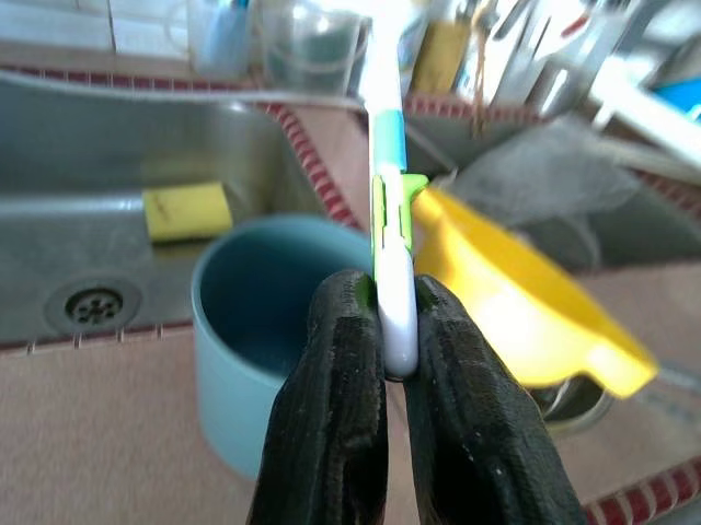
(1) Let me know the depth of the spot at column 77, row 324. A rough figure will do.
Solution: The depth is 41 cm.
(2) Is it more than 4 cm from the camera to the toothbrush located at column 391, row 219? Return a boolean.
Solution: true
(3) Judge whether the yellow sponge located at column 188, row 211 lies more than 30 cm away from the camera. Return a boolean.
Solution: true
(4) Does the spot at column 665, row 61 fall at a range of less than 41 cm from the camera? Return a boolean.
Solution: false
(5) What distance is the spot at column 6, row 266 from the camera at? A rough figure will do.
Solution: It's 44 cm away.
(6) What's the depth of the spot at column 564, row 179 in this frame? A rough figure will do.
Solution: 59 cm.
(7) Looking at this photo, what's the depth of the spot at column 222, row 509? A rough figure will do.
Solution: It's about 18 cm away.
